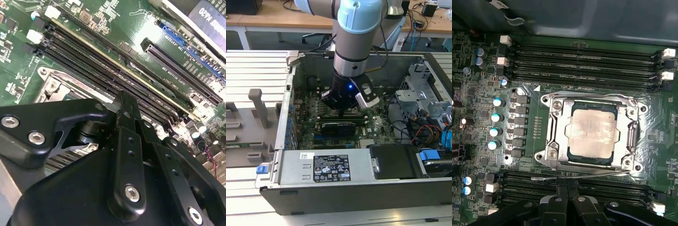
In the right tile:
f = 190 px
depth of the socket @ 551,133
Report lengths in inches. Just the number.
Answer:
7.0
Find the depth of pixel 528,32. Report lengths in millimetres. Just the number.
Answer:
187
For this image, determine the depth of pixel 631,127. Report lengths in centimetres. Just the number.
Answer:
17.8
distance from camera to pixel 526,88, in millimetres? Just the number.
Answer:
185
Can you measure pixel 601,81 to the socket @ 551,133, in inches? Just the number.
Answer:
2.8
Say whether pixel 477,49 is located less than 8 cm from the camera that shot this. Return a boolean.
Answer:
false
